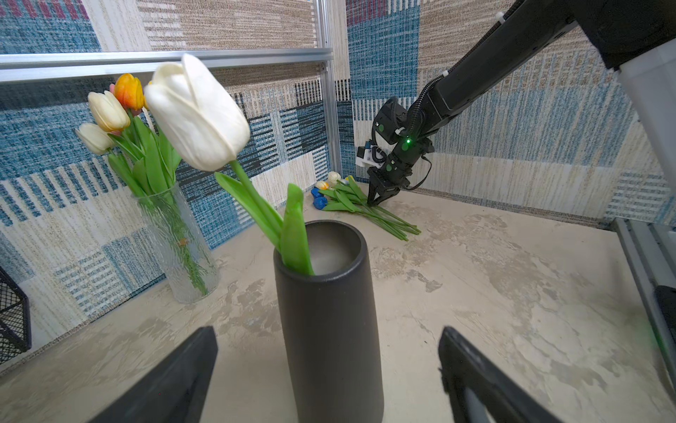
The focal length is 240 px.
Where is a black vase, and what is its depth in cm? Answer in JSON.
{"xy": [327, 304], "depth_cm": 15.7}
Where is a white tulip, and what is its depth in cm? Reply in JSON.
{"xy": [92, 135], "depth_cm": 33.2}
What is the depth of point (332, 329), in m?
0.17
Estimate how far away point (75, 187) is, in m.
0.41
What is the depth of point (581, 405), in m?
0.25
